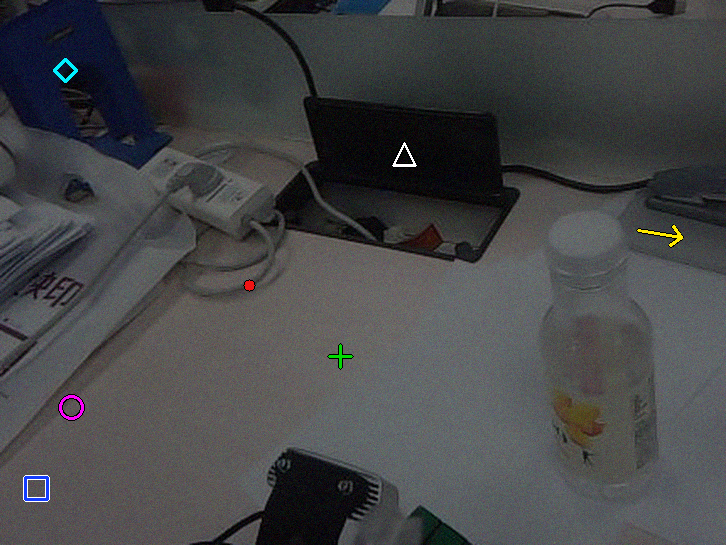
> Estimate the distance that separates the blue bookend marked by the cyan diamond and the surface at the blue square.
506 millimeters
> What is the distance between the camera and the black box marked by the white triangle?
793 millimeters
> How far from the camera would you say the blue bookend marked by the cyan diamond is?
916 millimeters
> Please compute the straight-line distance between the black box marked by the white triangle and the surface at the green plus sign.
248 millimeters
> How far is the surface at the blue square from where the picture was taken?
631 millimeters
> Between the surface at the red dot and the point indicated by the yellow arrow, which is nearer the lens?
the point indicated by the yellow arrow
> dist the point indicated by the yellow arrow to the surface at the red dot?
399 millimeters
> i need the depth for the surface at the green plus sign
652 millimeters
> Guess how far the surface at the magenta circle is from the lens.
689 millimeters
